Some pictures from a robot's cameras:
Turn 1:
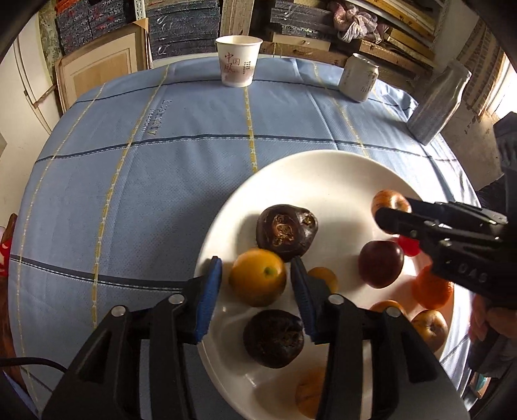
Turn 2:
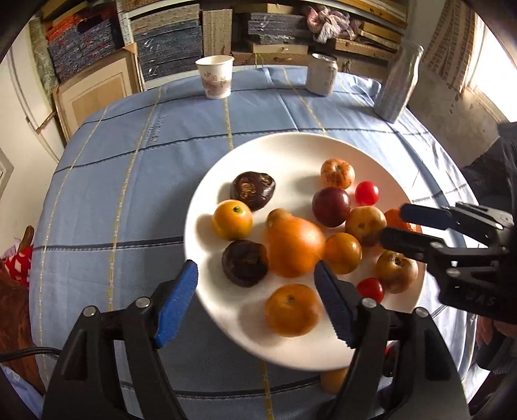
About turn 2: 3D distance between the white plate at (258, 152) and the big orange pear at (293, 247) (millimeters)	126
